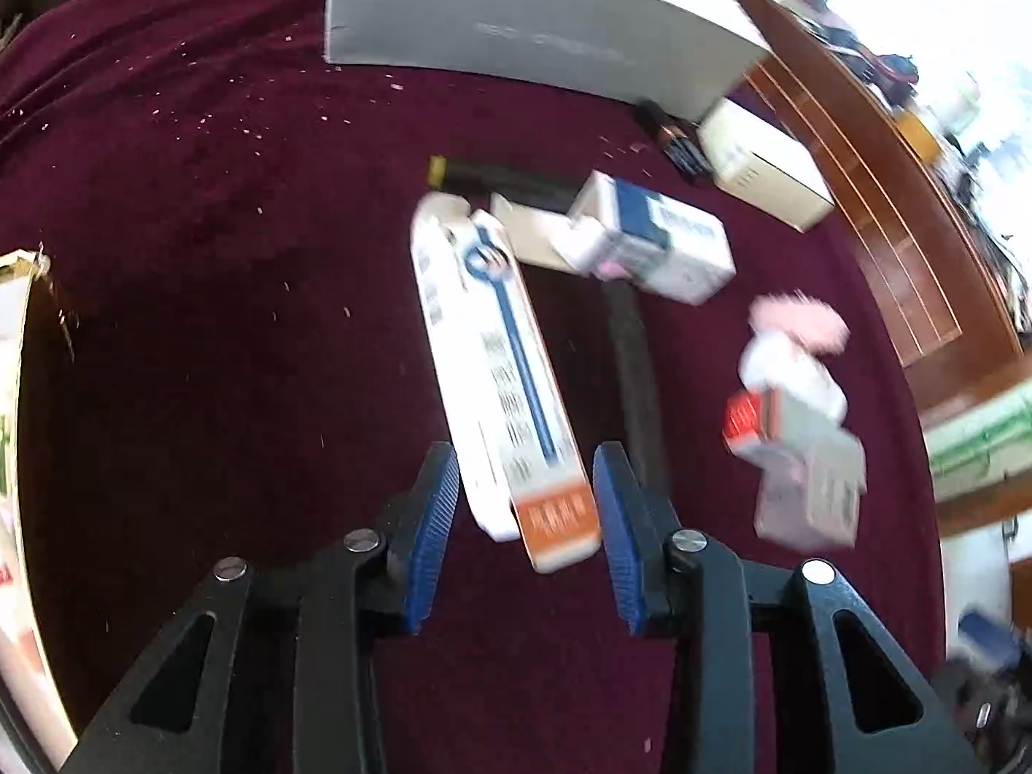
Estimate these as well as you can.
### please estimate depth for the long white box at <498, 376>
Its depth is about 14.8 cm.

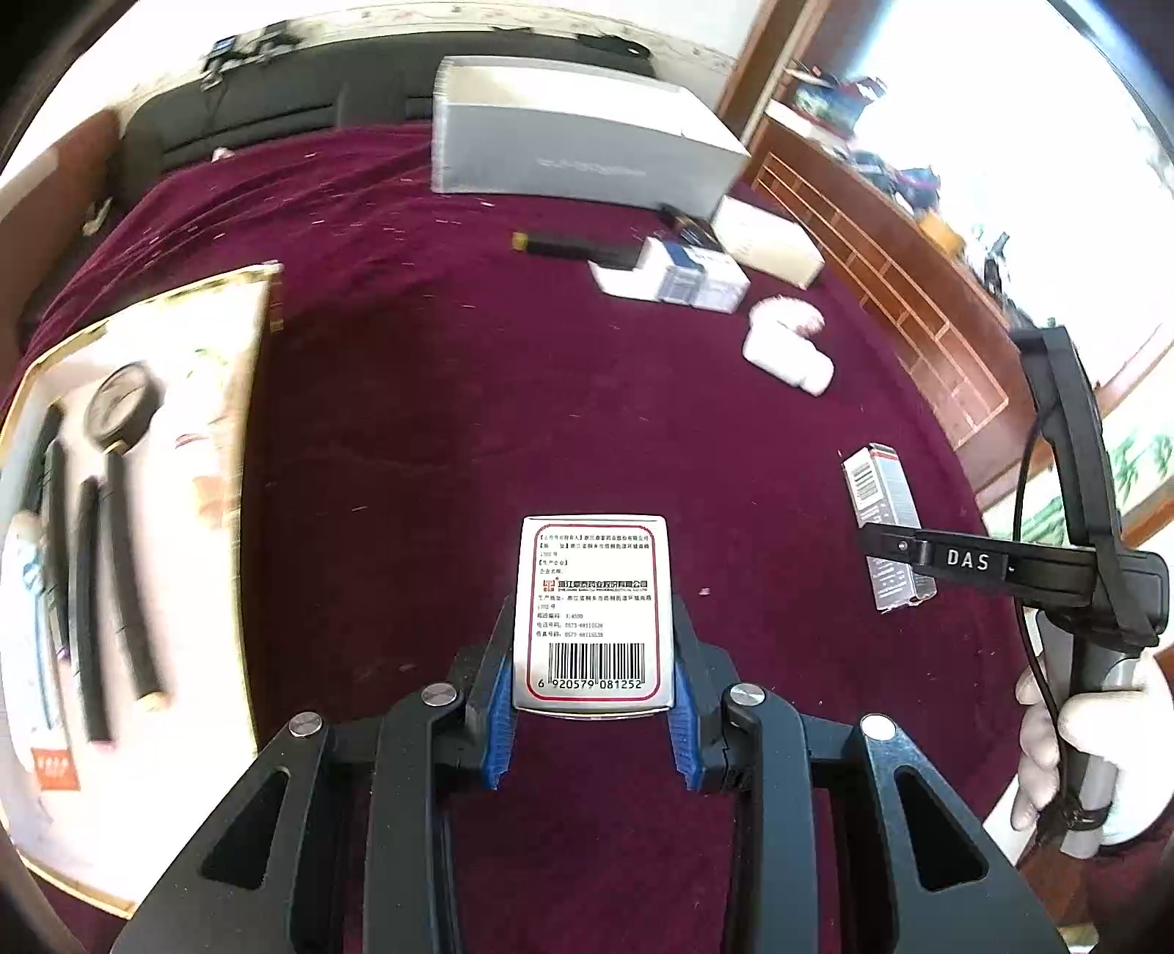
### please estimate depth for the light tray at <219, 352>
Its depth is about 16.7 cm.

